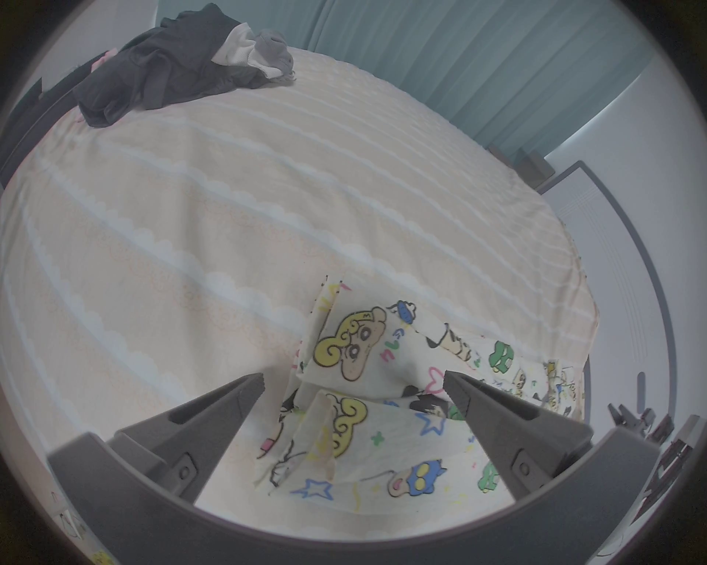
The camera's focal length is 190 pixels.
Operator: If I'm looking through this camera, how far away is the point at [436, 244] (inches)? No need to be exact.
Robot: 9 inches
Operator: What's the straight distance from the point at [505, 184] over to the point at [374, 384] (inches)? No need to be exact.
Robot: 35 inches
Operator: How far away from the viewer does the point at [339, 221] sit (inches)? No need to be exact.
Robot: 7 inches
Operator: How far away does the point at [429, 252] sit from the point where this was shot (inches)? No need to be exact.
Robot: 8 inches
Operator: Range to the point at [448, 214] (inches)? No need to be exact.
Robot: 11 inches
Operator: How far into the scene is the point at [382, 227], counting from the camera (inches)? No need to be exact.
Robot: 8 inches
